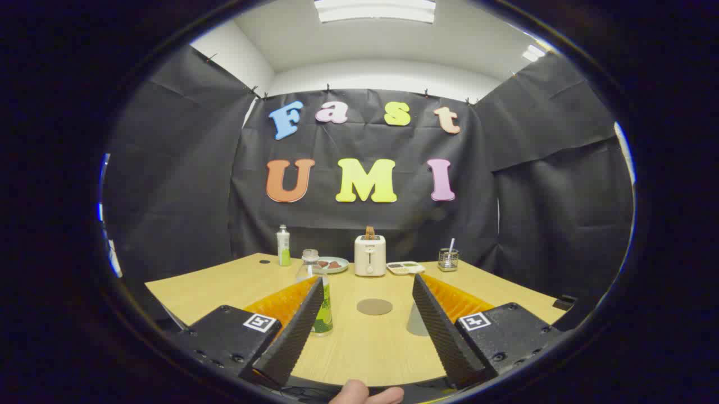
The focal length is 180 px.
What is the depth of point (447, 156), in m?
1.049
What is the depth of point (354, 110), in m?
1.113
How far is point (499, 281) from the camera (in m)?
0.459
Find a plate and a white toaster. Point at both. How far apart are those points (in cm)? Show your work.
Plate: pixel (330, 271), depth ~ 68.7 cm
White toaster: pixel (371, 246), depth ~ 68.6 cm
Offset across the image ~ 20.9 cm
Depth offset = 68.7 - 68.6 = 0.1 cm
Distance = sqrt(offset across the image**2 + depth offset**2) = sqrt(20.9**2 + 0.1**2) = 20.9 cm
